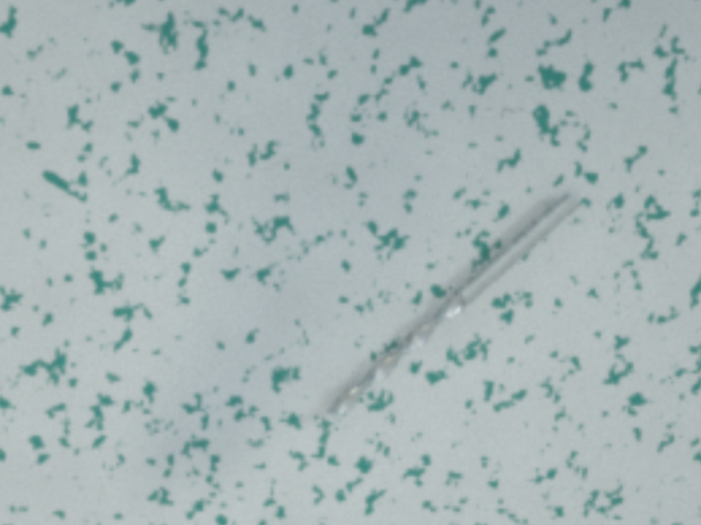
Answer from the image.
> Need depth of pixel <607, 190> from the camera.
18.4 cm
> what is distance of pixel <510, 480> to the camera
18.4 cm
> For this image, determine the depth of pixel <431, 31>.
17.1 cm
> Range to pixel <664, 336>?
19.1 cm
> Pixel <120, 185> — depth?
15.6 cm
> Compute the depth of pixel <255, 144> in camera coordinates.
16.3 cm
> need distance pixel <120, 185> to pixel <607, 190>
9.6 cm
